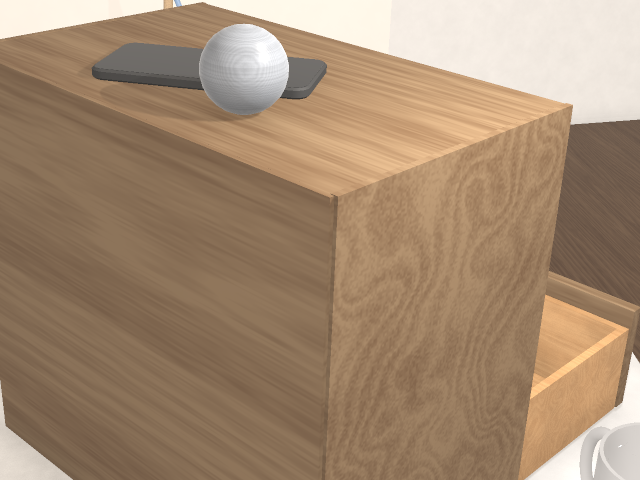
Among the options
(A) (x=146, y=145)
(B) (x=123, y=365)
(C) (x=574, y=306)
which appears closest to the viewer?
(A) (x=146, y=145)

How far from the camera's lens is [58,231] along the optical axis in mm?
769

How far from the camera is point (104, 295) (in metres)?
0.75

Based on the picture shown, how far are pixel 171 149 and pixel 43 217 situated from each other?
184 mm

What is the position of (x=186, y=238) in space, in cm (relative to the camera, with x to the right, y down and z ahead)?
(-8.5, -0.1, 65.9)

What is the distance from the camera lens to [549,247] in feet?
2.49

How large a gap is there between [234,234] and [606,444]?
34.7cm

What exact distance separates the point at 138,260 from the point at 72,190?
0.08 m

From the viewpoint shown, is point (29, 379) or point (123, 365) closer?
point (123, 365)

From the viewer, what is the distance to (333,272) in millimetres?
577

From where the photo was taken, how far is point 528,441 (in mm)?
870

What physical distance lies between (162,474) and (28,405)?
0.19m

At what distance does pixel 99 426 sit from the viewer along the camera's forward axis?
0.81 m

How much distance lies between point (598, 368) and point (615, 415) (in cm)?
8.5

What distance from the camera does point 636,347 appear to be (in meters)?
2.55

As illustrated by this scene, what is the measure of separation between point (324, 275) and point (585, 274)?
2431 millimetres

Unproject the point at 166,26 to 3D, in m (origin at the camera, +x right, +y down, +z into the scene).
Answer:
(-0.129, -0.179, 0.870)

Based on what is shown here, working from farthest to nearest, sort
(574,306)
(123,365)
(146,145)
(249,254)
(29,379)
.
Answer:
(574,306), (29,379), (123,365), (146,145), (249,254)

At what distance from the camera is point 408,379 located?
672mm

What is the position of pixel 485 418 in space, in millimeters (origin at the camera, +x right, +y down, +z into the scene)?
(123, 133, 773)

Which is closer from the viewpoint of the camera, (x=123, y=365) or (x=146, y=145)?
(x=146, y=145)

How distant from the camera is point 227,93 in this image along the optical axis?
644mm
